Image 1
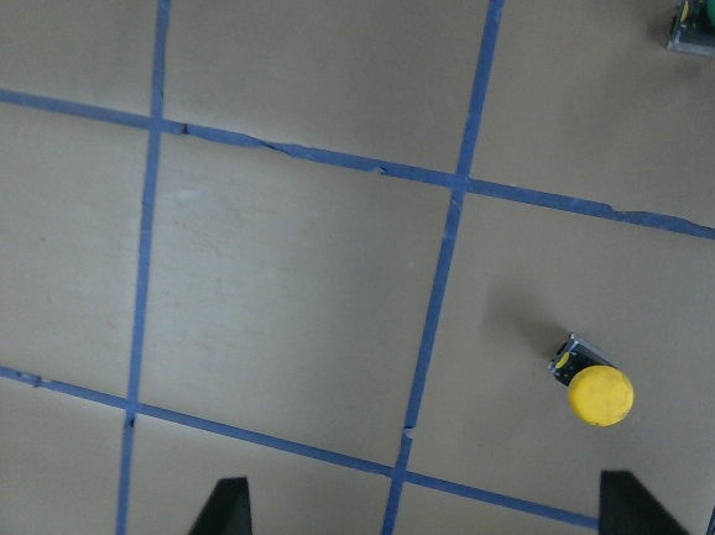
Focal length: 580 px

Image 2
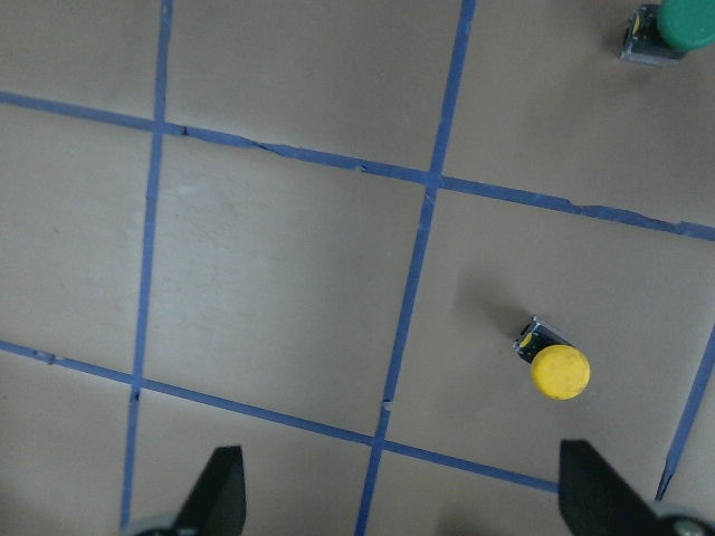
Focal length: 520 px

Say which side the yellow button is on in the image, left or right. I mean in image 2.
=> right
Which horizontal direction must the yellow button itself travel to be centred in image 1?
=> left
